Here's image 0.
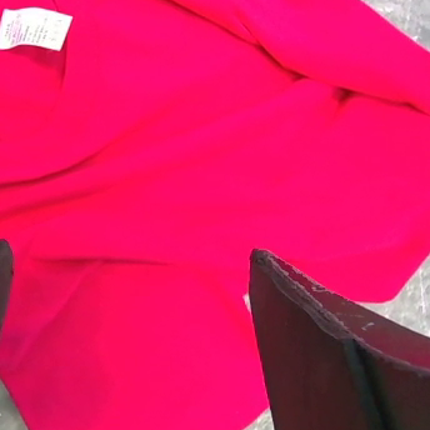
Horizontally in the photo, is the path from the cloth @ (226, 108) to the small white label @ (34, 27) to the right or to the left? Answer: left
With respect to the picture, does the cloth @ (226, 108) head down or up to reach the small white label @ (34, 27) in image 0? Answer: up
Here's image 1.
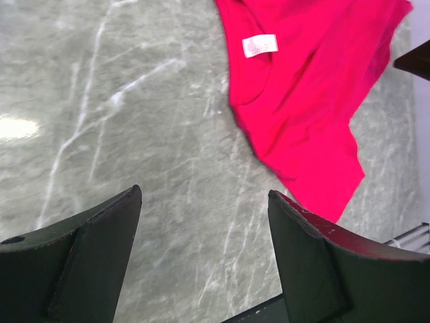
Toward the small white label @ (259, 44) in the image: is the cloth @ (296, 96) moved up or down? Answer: up
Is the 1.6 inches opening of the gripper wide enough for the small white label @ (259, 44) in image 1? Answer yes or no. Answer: yes
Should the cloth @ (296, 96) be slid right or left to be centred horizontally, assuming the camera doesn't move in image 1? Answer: left
